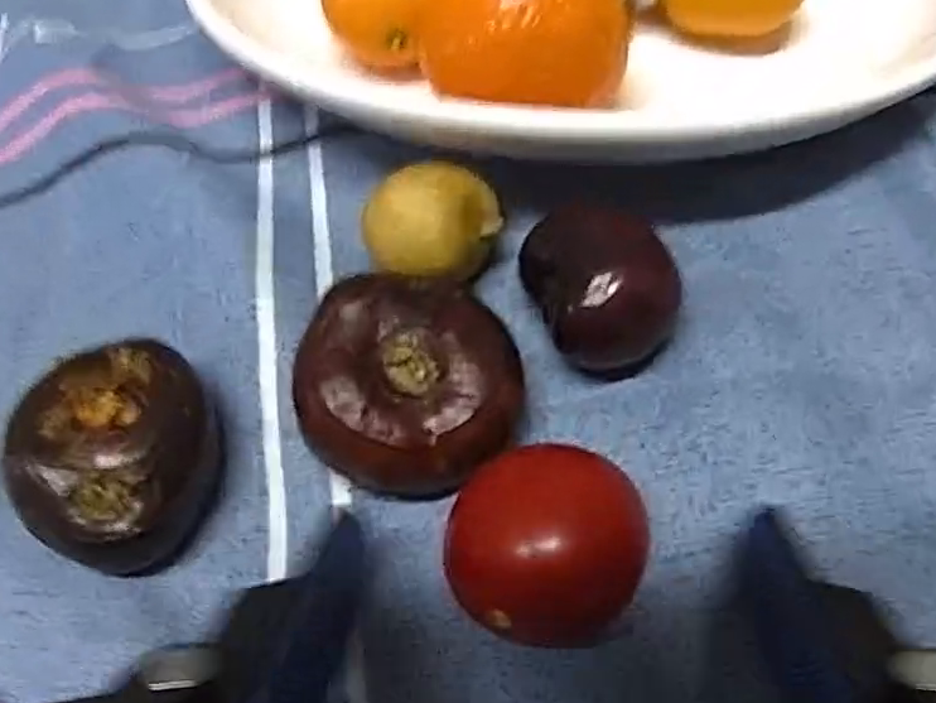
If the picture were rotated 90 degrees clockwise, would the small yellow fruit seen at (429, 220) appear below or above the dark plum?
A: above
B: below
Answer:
A
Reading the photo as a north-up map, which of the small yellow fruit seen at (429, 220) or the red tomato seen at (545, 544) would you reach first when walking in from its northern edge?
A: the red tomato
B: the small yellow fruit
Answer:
B
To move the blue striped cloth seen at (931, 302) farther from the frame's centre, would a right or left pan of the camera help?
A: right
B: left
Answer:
B
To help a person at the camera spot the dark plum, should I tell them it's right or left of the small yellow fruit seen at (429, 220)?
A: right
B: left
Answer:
A
